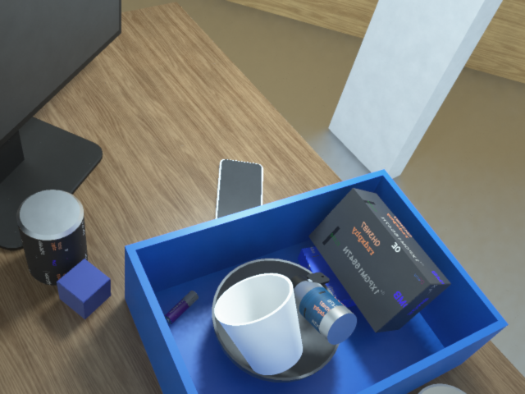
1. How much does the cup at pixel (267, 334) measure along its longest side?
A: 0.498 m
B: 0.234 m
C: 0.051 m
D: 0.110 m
D: 0.110 m
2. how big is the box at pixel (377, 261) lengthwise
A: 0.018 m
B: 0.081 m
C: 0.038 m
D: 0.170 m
D: 0.170 m
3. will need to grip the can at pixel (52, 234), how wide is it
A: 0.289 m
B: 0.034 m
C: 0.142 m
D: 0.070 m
D: 0.070 m
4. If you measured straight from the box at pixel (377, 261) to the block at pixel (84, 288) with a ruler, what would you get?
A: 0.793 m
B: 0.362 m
B: 0.362 m
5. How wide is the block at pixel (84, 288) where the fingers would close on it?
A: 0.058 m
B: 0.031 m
A: 0.058 m
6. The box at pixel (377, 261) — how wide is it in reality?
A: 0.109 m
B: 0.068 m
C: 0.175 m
A: 0.109 m
